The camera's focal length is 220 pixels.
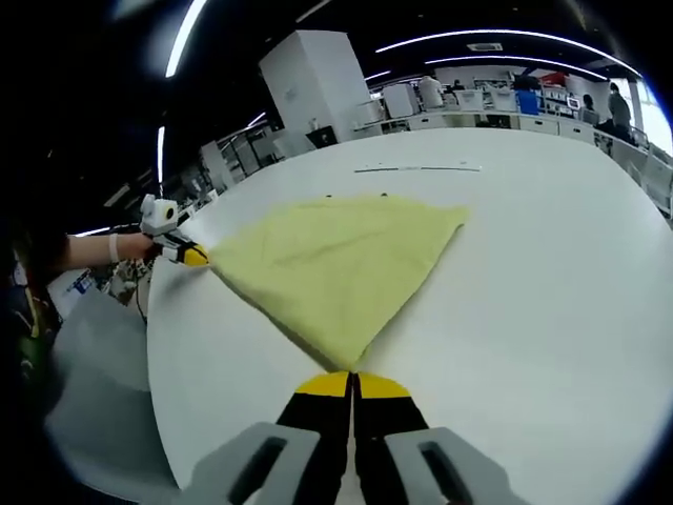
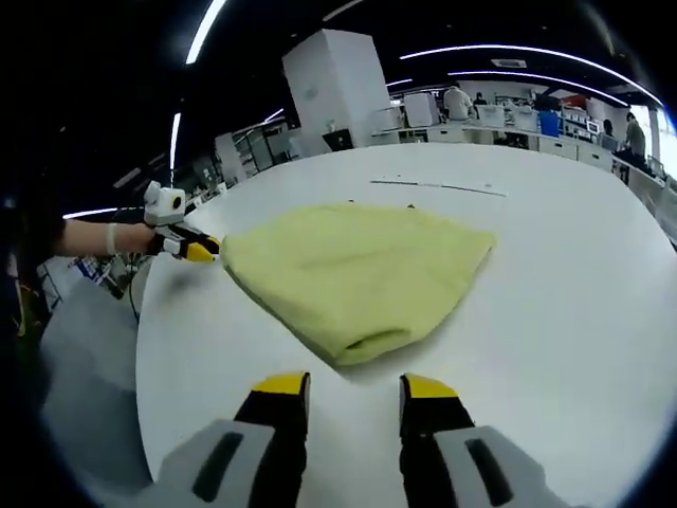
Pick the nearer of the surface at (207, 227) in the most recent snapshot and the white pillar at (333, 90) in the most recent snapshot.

It's the surface at (207, 227) in the most recent snapshot.

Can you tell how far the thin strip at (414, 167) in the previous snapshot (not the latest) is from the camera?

The thin strip at (414, 167) in the previous snapshot (not the latest) sits about 40.1 cm away.

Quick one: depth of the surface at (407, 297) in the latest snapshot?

15.8 cm or so.

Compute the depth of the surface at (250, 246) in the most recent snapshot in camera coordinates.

I'd say 33.1 cm.

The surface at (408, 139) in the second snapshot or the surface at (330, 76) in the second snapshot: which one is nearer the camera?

The surface at (330, 76) in the second snapshot is closest.

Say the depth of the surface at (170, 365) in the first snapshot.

17.6 cm from the camera.

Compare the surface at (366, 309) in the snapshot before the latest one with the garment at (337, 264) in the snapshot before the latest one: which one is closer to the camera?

That would be the surface at (366, 309) in the snapshot before the latest one.

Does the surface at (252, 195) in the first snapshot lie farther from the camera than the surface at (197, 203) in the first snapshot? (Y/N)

N.

